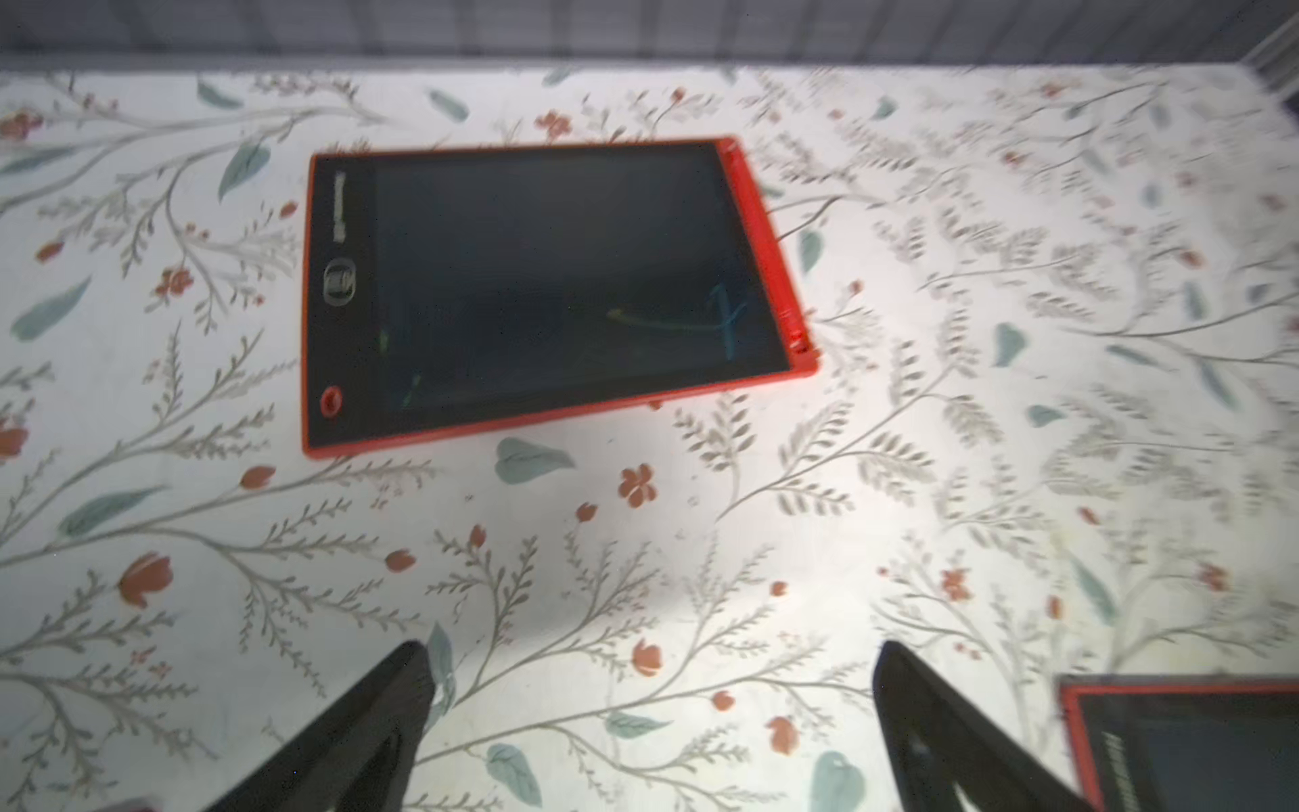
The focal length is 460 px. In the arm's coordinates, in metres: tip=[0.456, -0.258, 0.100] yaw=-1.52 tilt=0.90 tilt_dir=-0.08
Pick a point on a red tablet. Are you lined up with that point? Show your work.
Red tablet: at (530, 283)
Going straight down, the gripper lands at: (616, 645)
Gap right in the picture ≈ -0.045 m
Gap up in the picture ≈ 0.143 m
Picture right, in the arm's axes = (cos(yaw), sin(yaw)) = (cos(-1.52), sin(-1.52)) = (0.051, -0.999)
Picture up, in the arm's axes = (-sin(yaw), cos(yaw)) = (0.999, 0.051)
Move = gap right × picture right + gap up × picture up = -0.045 × (0.051, -0.999) + 0.143 × (0.999, 0.051) = (0.141, 0.052) m
Target = tip + move = (0.456, -0.258) + (0.141, 0.052) = (0.597, -0.206) m
Length of the move = √(0.141² + 0.052²) = 0.150 m
Lined up (within 0.02 m)? 0.150 ≥ 0.02, so no
